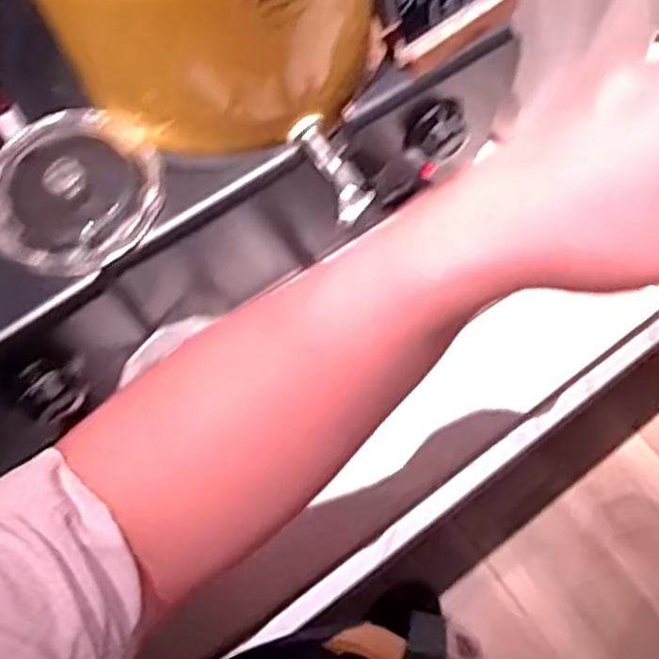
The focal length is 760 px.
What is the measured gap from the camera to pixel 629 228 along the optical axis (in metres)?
0.250

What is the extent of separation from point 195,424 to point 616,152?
0.617 feet

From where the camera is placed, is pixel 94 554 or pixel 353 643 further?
pixel 353 643

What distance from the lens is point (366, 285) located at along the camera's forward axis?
0.926 feet

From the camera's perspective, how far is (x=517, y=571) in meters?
1.494

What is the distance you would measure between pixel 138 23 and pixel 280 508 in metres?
0.302

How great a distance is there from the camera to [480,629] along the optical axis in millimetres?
1471

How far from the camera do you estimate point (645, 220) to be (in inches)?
9.75

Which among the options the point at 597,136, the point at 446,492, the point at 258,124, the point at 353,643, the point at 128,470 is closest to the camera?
the point at 597,136

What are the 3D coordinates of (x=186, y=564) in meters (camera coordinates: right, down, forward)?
(-0.059, 0.097, 0.332)

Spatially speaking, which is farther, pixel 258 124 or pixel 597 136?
pixel 258 124

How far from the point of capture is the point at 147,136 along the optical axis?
509 millimetres

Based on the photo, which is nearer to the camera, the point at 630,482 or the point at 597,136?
the point at 597,136

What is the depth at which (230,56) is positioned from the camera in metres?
0.492

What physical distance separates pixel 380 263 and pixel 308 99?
30.8cm

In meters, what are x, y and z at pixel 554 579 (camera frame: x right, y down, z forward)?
(0.432, 0.471, 1.494)

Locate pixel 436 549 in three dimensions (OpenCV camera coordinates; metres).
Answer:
(0.203, 0.408, 1.474)

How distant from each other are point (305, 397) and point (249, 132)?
0.972 ft

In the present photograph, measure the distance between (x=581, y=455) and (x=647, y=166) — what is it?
137.4 centimetres

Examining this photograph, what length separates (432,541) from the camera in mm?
1472

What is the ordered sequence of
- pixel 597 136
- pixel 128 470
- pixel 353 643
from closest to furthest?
pixel 597 136
pixel 128 470
pixel 353 643

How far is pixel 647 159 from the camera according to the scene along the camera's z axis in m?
0.243

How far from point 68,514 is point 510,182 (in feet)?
0.695
